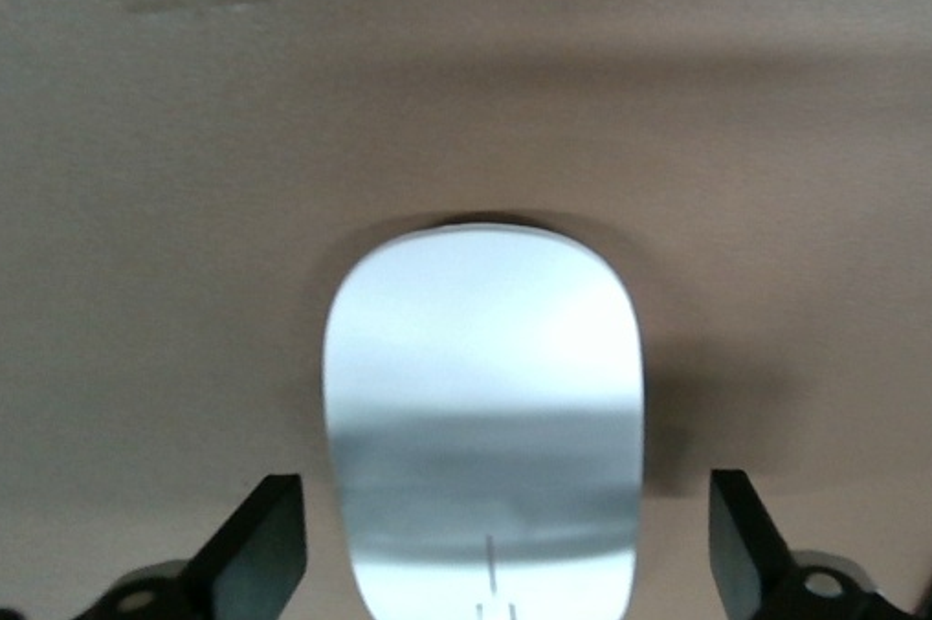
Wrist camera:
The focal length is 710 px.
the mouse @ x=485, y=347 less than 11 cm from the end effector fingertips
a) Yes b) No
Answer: a)
